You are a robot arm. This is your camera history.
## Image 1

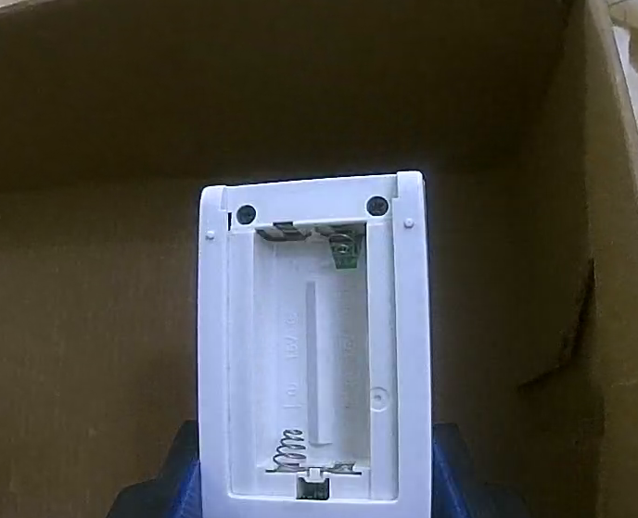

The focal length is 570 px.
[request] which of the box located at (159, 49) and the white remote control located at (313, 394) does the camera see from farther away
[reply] the box
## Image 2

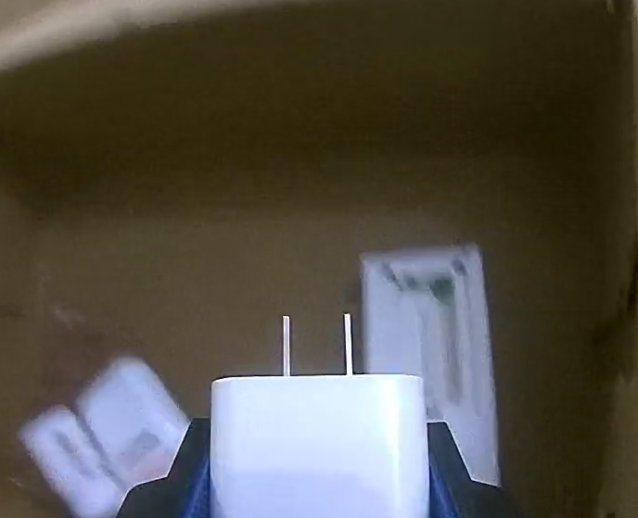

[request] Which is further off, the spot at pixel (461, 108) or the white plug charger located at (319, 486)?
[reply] the spot at pixel (461, 108)
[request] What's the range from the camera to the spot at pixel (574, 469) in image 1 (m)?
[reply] around 0.118 metres
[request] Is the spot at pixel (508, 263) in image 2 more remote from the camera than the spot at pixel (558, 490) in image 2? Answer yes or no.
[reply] yes
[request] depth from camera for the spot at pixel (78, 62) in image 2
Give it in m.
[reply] around 0.186 metres
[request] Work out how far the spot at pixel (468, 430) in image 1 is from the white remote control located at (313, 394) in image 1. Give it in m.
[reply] around 0.086 metres
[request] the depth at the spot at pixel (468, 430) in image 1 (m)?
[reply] around 0.173 metres
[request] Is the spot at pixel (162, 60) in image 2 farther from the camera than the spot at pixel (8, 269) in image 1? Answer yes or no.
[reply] no
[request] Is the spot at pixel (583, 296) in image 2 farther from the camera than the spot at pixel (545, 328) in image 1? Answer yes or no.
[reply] yes
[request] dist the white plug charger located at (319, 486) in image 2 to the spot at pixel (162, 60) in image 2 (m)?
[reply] around 0.153 metres
